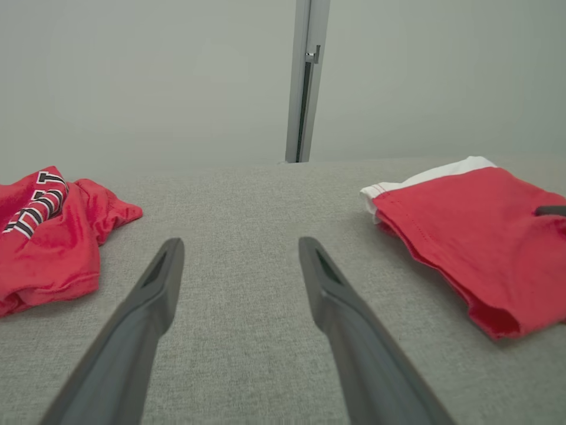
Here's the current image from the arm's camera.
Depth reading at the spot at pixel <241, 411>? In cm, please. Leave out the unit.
14.3
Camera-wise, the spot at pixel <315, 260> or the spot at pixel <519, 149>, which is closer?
spot at pixel <315, 260>
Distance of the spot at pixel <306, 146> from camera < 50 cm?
No
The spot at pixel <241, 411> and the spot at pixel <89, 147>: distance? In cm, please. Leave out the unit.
71.6
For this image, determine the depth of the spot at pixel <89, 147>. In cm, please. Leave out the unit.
64.4
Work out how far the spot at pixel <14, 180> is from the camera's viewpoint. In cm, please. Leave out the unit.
63.4
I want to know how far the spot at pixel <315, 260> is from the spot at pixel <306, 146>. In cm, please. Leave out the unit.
69.5
